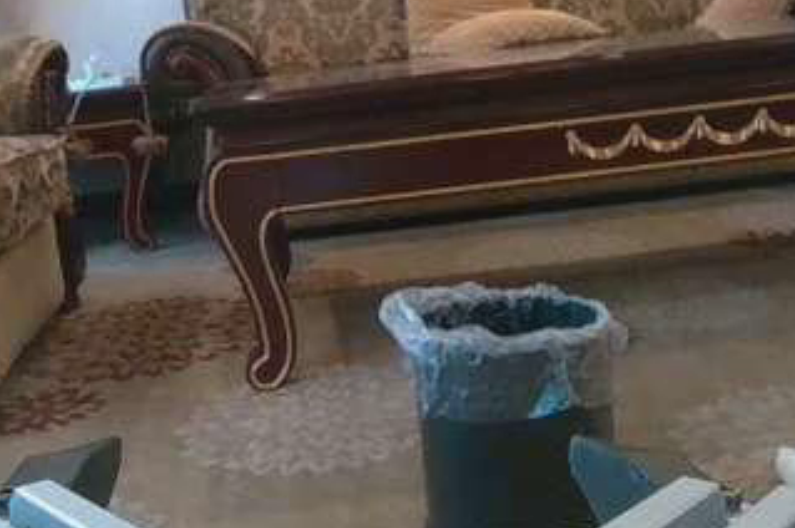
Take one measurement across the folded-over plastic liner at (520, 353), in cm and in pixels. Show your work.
Real size: about 21.3 cm
Edges: (409, 353), (614, 353)
Apparent size = 614 - 409 = 205 px
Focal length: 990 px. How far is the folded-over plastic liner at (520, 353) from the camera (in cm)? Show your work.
Distance = focal length * real size / apparent size = 990 * 21.3 / 205 = 102.9 cm
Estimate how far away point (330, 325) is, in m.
2.077
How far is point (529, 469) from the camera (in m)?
1.026
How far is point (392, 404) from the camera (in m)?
1.597
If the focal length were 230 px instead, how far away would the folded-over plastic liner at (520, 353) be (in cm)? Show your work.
Distance = focal length * real size / apparent size = 230 * 21.3 / 205 = 23.9 cm
